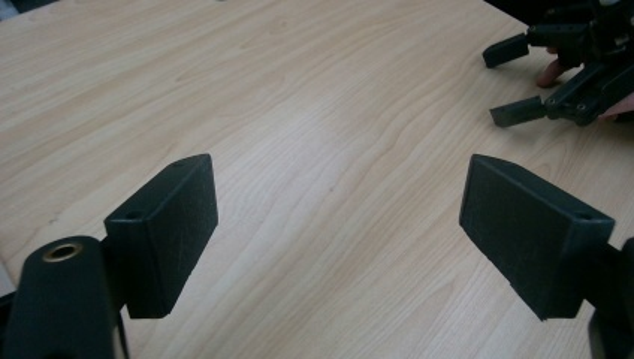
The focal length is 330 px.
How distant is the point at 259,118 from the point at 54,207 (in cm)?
17.2

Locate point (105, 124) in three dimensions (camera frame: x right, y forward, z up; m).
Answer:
(-0.184, 0.280, 0.048)

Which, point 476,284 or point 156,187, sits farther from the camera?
point 476,284

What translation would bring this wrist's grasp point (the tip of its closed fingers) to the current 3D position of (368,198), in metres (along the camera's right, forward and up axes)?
(0.032, 0.154, -0.013)

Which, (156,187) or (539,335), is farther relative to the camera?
(539,335)

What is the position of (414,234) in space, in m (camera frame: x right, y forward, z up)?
(0.076, 0.254, -0.042)

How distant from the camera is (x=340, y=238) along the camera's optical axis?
24.7cm

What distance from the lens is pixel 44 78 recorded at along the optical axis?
30.1 centimetres

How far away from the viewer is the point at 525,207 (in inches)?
3.10

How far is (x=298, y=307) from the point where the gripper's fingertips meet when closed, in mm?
140

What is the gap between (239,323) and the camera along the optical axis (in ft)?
0.70

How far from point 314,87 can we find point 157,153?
0.16 meters

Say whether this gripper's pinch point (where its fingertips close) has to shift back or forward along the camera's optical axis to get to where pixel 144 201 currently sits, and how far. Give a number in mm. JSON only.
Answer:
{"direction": "back", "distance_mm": 37}

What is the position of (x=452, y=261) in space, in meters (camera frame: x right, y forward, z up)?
(0.102, 0.245, -0.062)

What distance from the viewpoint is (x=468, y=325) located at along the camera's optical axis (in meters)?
0.22

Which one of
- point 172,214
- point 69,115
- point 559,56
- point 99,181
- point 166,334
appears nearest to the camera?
point 172,214

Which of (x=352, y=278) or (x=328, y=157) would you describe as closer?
(x=352, y=278)

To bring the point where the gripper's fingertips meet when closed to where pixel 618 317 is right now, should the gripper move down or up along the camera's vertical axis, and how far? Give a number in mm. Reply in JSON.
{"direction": "down", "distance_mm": 25}

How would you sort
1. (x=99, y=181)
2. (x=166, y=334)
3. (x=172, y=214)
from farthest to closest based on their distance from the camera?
(x=99, y=181), (x=166, y=334), (x=172, y=214)

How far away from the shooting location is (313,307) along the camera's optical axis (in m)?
0.22

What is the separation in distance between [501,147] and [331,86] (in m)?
0.17

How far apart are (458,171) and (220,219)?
0.21 metres

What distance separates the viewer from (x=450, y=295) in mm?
232

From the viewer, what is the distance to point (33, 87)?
29.4cm

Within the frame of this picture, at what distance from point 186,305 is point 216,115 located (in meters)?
0.16

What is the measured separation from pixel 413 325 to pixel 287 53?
0.28 m

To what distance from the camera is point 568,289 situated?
0.07 metres
